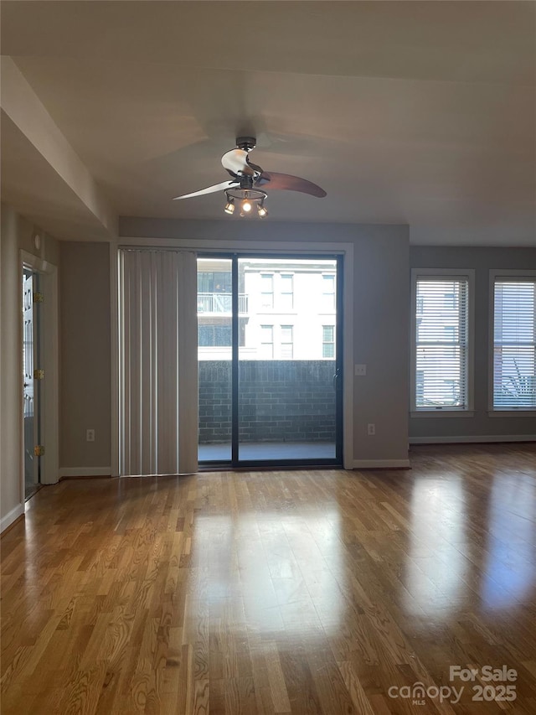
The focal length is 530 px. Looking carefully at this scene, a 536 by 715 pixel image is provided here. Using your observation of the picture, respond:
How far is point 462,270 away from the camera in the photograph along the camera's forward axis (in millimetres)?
7098

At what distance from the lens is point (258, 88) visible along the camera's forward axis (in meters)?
2.58

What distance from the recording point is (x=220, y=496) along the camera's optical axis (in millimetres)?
4570

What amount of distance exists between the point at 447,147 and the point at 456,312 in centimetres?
407

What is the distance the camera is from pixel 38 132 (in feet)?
8.81

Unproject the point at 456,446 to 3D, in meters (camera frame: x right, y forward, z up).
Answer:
(2.46, 6.92, -1.16)

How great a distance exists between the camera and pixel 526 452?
650 cm

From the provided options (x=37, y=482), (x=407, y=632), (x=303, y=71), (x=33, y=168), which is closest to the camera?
(x=303, y=71)

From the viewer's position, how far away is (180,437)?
211 inches

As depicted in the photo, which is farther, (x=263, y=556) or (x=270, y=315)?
(x=270, y=315)

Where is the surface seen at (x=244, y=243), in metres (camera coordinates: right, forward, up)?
(-0.25, 5.42, 1.17)

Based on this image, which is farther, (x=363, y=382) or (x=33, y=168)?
(x=363, y=382)

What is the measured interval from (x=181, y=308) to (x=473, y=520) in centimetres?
328

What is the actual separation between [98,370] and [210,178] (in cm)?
228

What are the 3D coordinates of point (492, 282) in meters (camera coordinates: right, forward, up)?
(3.04, 7.15, 1.02)

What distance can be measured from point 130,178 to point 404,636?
3.50 m

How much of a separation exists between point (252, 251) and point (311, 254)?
0.62 metres

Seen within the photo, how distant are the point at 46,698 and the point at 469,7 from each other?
2720mm

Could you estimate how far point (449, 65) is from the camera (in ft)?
6.23

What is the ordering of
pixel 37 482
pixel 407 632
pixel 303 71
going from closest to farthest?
1. pixel 303 71
2. pixel 407 632
3. pixel 37 482

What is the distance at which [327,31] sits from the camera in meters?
1.69

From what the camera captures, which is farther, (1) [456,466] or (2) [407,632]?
(1) [456,466]

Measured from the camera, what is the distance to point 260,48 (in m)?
1.78
